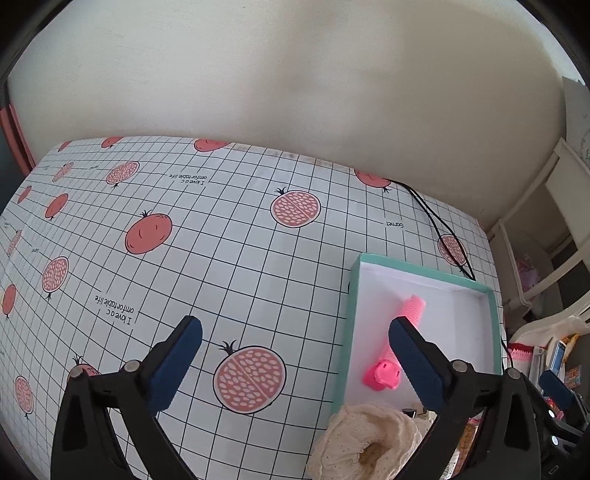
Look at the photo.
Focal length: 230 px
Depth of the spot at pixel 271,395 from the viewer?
The depth is 7.0 inches.
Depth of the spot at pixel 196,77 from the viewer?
The depth is 11.6 inches.
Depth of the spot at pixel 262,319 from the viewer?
The depth is 8.4 inches.
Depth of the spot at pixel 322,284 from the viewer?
The depth is 9.5 inches.
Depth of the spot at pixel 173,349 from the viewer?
The depth is 3.1 inches.
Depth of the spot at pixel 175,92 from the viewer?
The depth is 12.7 inches.
